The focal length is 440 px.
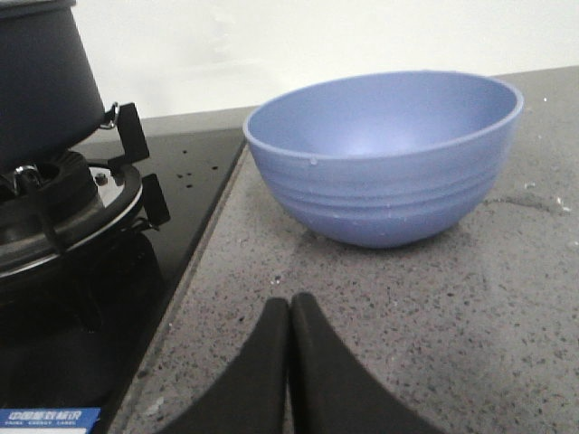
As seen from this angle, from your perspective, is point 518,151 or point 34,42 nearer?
point 34,42

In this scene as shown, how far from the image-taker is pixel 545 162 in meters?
0.319

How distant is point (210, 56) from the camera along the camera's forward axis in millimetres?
552

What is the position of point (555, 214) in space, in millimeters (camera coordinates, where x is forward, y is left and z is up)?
(261, -153, -4)

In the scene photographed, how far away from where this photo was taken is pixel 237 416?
0.211 ft

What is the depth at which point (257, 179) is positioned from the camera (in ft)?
1.215

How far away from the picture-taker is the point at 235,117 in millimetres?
539

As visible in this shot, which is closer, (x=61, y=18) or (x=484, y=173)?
(x=484, y=173)

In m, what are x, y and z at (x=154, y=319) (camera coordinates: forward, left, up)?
(0.222, 0.069, -0.056)

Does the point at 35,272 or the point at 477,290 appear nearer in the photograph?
the point at 477,290

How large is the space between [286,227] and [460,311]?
0.125 meters

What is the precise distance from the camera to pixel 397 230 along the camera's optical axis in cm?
21.8

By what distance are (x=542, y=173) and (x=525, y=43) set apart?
31.0 centimetres

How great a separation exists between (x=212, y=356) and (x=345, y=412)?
147mm

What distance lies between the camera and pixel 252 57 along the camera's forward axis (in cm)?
55.1

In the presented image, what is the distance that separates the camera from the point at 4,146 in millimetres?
257

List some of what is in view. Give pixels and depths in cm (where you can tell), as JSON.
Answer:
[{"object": "blue bowl", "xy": [384, 153]}, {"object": "speckled grey counter", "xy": [406, 317], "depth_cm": 20.5}]
